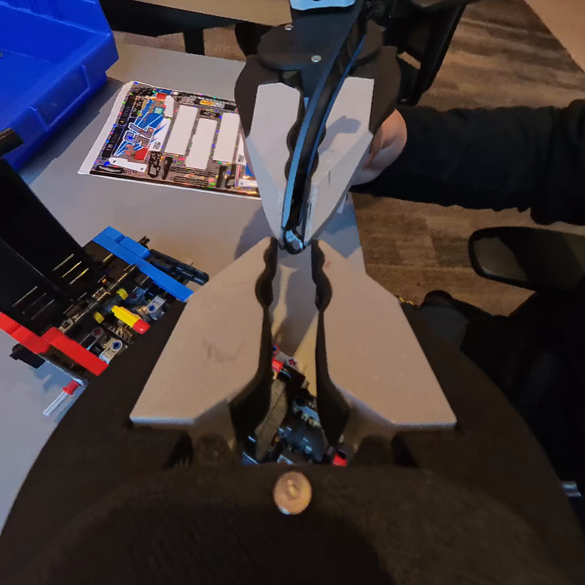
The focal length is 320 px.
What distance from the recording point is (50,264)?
17.1 cm

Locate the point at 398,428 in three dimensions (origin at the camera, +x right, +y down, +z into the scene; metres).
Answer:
(0.021, 0.027, 0.065)

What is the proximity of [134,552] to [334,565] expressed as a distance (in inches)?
1.08

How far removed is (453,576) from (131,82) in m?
0.49

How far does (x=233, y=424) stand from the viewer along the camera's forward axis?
0.236 ft

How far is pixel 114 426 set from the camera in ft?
0.21

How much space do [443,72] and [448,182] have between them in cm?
218.0

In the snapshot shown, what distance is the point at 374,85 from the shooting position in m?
0.16

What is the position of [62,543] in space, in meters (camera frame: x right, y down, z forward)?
(-0.032, 0.035, 0.048)

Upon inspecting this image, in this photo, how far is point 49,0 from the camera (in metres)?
0.30

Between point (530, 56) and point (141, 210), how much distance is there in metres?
3.19

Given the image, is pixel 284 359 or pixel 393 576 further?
pixel 284 359

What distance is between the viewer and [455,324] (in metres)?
0.40

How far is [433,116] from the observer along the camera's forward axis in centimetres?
27.3

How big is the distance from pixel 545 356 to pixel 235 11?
51.6cm

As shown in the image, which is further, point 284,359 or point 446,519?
point 284,359

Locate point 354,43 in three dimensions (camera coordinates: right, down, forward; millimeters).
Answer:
(23, -93, 111)

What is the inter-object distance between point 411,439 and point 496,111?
358 mm

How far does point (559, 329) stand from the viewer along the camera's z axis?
28.1 cm

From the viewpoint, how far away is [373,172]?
263 millimetres
